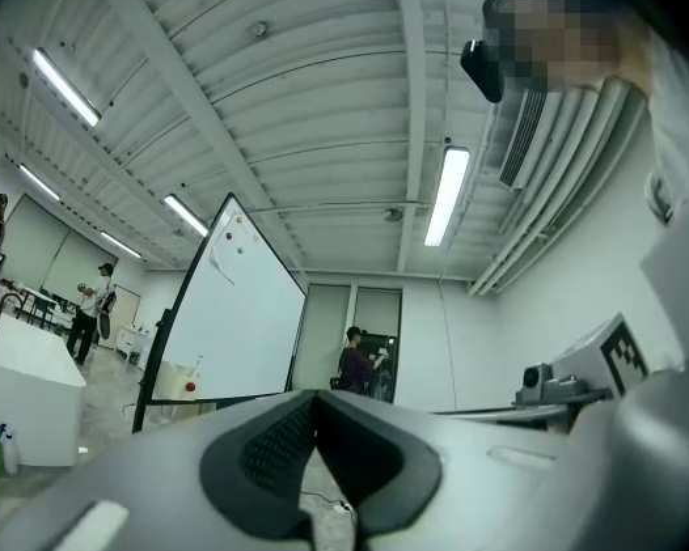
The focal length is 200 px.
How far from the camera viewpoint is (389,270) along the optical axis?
2659mm

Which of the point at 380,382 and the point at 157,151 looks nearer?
the point at 157,151

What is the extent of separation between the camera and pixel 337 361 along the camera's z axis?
2364 millimetres

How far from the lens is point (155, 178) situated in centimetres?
157.2

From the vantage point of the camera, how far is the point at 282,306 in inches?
44.09

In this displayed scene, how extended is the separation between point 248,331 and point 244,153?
1.561m

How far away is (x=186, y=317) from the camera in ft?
1.564

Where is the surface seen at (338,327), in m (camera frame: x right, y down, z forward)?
(-0.071, 0.701, 2.581)

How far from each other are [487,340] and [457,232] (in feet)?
4.554

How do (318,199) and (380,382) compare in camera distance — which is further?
(380,382)

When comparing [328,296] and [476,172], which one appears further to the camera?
[328,296]

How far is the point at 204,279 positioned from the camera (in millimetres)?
552

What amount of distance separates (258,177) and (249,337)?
1581mm

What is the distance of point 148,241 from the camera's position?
2637mm

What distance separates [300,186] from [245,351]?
5.153 feet

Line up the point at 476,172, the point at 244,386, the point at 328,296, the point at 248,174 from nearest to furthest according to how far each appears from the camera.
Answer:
the point at 244,386, the point at 476,172, the point at 248,174, the point at 328,296

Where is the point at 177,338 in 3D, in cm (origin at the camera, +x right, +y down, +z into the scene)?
(-48.4, 17.6, 43.7)

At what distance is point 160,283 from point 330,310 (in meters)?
3.655

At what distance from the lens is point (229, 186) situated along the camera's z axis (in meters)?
1.778

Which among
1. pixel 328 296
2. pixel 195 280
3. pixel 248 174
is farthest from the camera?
pixel 328 296

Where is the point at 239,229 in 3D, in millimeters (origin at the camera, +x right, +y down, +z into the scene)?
(-413, -191, 715)

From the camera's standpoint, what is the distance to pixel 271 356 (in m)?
0.995

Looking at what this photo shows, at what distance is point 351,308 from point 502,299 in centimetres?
203.8
